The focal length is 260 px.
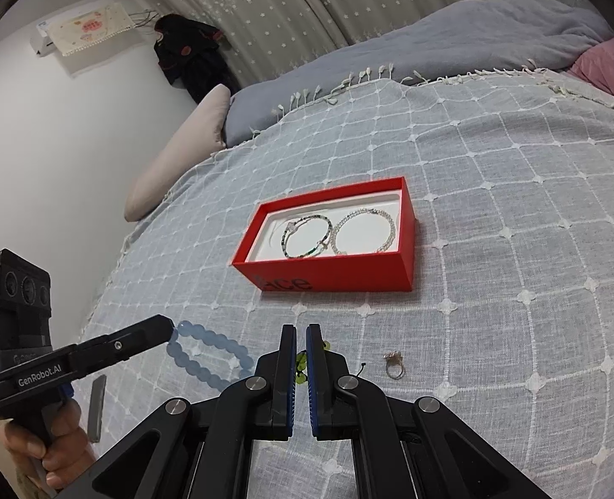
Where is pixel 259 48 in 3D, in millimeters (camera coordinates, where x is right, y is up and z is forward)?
(-384, 1708, 1692)

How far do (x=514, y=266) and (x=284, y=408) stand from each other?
21.8 centimetres

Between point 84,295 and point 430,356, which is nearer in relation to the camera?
point 430,356

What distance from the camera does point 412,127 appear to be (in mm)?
388

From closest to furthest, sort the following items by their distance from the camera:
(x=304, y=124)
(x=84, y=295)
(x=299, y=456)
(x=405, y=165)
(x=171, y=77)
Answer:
1. (x=299, y=456)
2. (x=405, y=165)
3. (x=304, y=124)
4. (x=84, y=295)
5. (x=171, y=77)

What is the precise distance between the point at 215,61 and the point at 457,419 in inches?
97.15

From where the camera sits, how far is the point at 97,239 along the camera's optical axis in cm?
121.6

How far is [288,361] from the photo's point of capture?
90 millimetres

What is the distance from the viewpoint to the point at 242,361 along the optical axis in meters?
0.26

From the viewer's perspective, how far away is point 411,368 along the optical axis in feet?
0.56

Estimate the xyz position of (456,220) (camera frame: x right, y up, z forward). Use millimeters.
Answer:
(153, 32, 235)

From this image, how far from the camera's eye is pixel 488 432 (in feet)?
0.36

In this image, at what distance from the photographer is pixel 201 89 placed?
73.63 inches

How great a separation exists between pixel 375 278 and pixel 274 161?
43.3 centimetres

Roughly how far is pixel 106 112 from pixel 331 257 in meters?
2.02

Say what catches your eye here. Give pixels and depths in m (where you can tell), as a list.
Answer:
- ring (395, 365)
- bed (512, 180): 0.221 m
- red box (343, 277): 0.229 m
- blue bead bracelet (204, 357)

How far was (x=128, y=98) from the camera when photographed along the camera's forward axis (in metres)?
1.39

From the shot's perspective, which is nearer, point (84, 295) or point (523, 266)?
point (523, 266)
